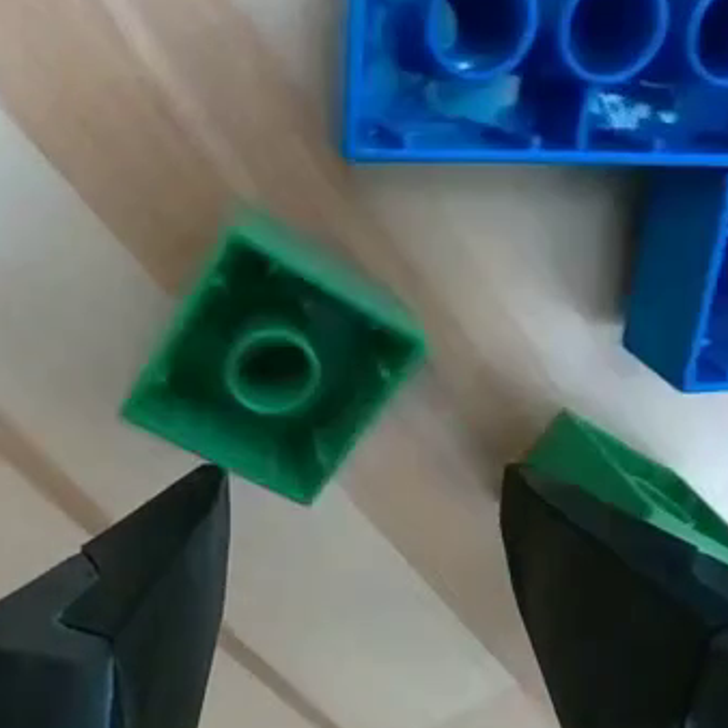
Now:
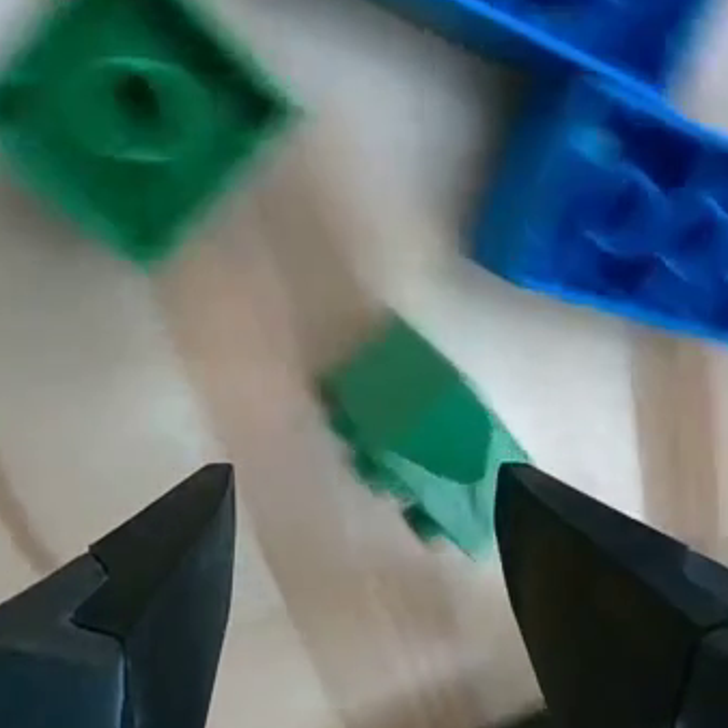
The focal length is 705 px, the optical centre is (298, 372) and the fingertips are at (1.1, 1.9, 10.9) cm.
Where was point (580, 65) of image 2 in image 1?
[724, 167]
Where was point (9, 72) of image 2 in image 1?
[155, 375]
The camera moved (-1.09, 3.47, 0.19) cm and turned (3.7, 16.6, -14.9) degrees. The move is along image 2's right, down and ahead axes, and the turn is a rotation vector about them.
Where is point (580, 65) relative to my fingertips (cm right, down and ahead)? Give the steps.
In image 1: (724, 167)
Lens distortion: small
With the camera's turn undone = (724, 167) rotated by (-3.7, -16.6, 14.9) degrees = (506, 313)
Parallax in y = 313 − 65 = 248 px
Pixels from centre = 313 − 372 = -59 px
Depth = (focal length × move down − pixels from centre × move ahead) / parallax = (705 × 3.47 − (-59) × 0.19) / 248 = (2446.35 − (-11.21)) / 248 = 2457.56 / 248 = 9.9 cm
Right of the camera = (x − centre x) × depth / focal length = (580 − 298) × 9.9 / 705 = 4.0 cm
Down from the camera = (y − centre y) × depth / focal length = (65 − 372) × 9.9 / 705 = -4.3 cm
Offset = (right, down, depth) − fingertips = (4.0, -4.3, 9.9) − (1.1, 1.9, 10.9) = (2.9, -6.2, -1.0) cm
Would closing now pinch that exact spot? no
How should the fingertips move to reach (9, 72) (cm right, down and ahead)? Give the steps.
In image 1: (155, 375)
Lens distortion: small
With the camera's turn undone = (155, 375) rotated by (-3.7, -16.6, 14.9) degrees = (-77, 354)
Parallax in y = 354 − 72 = 282 px
Pixels from centre = 354 − 372 = -18 px
Depth = (focal length × move down − pixels from centre × move ahead) / parallax = (705 × 3.47 − (-18) × 0.19) / 282 = (2446.35 − (-3.42)) / 282 = 2449.77 / 282 = 8.7 cm
Right of the camera = (x − centre x) × depth / focal length = (9 − 298) × 8.7 / 705 = -3.6 cm
Down from the camera = (y − centre y) × depth / focal length = (72 − 372) × 8.7 / 705 = -3.7 cm
Offset = (right, down, depth) − fingertips = (-3.6, -3.7, 8.7) − (1.1, 1.9, 10.9) = (-4.7, -5.6, -2.2) cm
Would closing now pinch that exact spot? no
